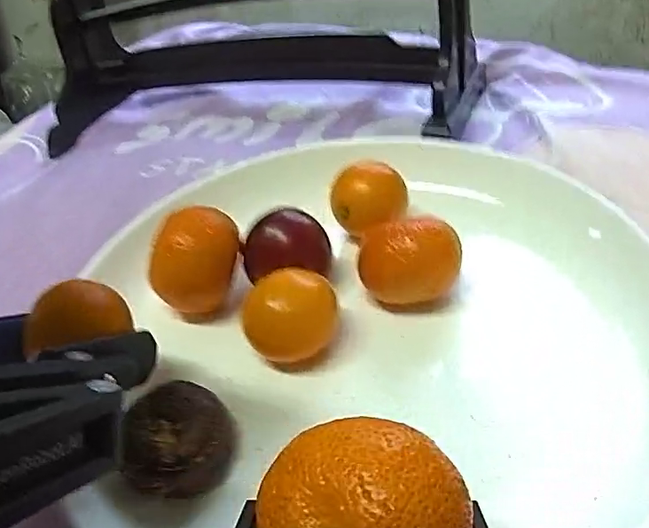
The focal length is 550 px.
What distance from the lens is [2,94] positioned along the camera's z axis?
1361mm

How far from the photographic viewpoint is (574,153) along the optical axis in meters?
0.313

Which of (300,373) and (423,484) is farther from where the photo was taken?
(300,373)

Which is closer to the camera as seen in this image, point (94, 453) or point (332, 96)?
point (94, 453)

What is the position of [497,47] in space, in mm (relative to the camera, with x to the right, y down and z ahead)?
(153, -207, 462)

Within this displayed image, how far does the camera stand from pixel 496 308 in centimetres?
22.2

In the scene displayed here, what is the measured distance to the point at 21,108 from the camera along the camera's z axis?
4.373 ft

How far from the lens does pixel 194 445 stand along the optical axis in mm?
162

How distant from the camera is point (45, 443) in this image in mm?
89

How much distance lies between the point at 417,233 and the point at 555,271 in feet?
0.229

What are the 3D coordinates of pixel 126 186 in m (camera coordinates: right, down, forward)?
(-0.135, -0.057, 0.356)

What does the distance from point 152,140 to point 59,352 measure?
311 millimetres

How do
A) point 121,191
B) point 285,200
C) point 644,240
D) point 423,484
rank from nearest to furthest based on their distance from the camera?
point 423,484, point 644,240, point 285,200, point 121,191

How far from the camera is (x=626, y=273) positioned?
8.18 inches

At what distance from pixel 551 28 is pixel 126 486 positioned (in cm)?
97.7

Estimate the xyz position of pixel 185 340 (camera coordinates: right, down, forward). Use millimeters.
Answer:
(-61, 32, 233)

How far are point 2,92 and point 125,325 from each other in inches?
62.02

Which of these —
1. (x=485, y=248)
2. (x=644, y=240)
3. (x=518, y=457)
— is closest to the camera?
(x=518, y=457)

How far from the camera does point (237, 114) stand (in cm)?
42.2

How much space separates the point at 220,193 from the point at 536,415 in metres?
0.192

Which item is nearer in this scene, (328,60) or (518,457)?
(518,457)

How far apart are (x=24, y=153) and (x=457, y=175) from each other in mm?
406

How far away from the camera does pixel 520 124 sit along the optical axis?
1.175 ft
